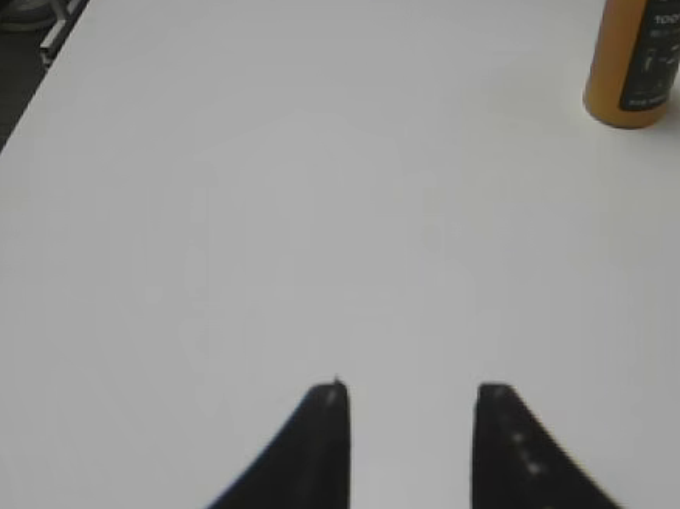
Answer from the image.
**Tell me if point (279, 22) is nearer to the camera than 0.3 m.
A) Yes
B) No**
B) No

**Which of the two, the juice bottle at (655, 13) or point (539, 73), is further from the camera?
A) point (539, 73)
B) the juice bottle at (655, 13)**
A) point (539, 73)

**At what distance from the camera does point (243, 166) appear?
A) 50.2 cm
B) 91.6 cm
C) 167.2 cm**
A) 50.2 cm

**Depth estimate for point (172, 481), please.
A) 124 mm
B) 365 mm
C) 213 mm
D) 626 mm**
B) 365 mm

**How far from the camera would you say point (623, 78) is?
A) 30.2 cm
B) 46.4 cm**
B) 46.4 cm

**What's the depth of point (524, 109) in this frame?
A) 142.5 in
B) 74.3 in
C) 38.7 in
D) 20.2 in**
D) 20.2 in

